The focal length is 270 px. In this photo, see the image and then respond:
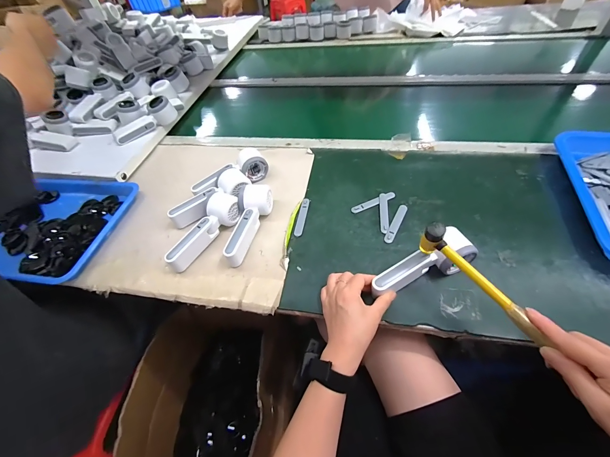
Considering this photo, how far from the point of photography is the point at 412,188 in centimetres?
55.6

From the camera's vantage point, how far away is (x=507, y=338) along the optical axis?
35.9cm

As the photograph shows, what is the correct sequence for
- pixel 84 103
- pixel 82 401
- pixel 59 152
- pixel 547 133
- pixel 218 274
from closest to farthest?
pixel 218 274 < pixel 82 401 < pixel 59 152 < pixel 84 103 < pixel 547 133

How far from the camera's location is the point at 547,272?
0.417 meters

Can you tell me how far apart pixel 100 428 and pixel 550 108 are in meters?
1.967

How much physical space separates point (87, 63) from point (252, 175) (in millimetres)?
669

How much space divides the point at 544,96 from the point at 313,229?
1.435 m

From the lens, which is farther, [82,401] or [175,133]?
[175,133]

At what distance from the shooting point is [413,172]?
1.914 ft

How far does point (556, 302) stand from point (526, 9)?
142.8 cm

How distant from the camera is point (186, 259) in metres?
0.469

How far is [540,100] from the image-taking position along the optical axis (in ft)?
4.150

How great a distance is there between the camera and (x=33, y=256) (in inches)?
18.73

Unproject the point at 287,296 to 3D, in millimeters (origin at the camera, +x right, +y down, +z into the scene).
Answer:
(-29, 107, 432)

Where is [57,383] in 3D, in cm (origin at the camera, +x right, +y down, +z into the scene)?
(-48.2, 30.1, 52.9)

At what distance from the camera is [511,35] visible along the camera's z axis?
1.016m

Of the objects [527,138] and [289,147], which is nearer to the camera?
[289,147]

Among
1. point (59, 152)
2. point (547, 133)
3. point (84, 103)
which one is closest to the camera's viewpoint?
point (59, 152)

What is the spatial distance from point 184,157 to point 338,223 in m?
0.438

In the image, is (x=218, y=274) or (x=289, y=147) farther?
(x=289, y=147)

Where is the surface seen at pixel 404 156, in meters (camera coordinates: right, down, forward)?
(0.226, -0.164, 0.617)

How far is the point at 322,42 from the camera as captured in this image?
1153mm

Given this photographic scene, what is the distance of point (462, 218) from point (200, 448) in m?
0.885
